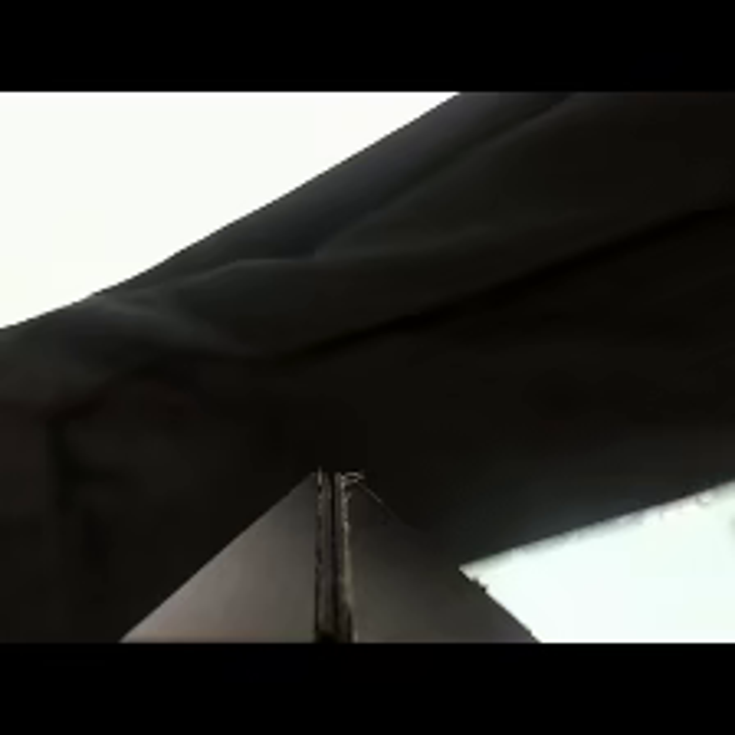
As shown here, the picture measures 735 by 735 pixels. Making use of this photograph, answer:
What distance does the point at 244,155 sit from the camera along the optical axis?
0.40 meters

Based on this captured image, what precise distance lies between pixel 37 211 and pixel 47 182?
0.050ft

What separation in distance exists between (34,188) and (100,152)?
3.6cm

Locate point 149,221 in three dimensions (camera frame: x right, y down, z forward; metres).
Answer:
(-0.088, -0.072, 0.359)

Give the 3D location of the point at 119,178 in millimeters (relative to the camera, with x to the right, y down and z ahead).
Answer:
(-101, -91, 357)

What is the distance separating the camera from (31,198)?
1.096 feet

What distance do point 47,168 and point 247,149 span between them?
0.10 m

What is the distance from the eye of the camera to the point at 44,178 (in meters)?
0.34

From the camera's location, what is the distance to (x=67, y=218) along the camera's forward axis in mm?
340

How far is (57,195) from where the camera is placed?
340 mm

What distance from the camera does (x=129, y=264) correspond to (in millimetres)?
349

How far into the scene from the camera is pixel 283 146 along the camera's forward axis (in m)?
0.41

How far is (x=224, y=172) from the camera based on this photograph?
0.39m

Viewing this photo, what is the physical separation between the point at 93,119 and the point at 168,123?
0.119ft

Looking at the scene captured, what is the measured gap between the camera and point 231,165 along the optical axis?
15.33 inches

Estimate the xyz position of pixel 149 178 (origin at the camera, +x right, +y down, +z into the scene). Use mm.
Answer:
(-89, -93, 365)
